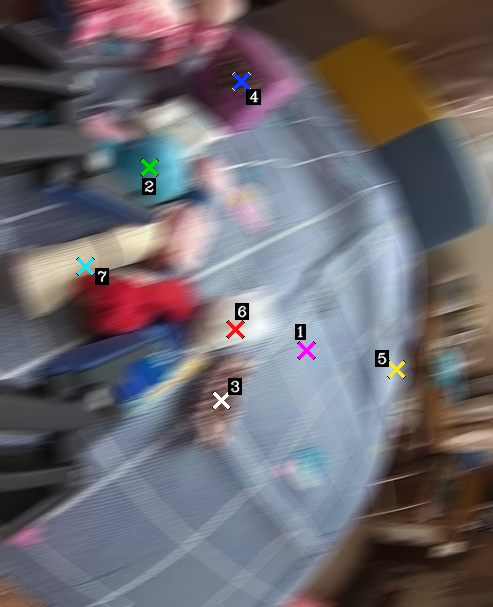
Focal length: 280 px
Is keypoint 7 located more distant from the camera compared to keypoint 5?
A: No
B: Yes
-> A
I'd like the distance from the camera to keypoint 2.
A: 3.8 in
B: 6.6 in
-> B
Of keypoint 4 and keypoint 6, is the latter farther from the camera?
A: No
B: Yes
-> A
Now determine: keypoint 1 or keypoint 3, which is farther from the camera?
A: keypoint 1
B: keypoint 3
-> A
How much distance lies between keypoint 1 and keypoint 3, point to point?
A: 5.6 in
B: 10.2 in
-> A
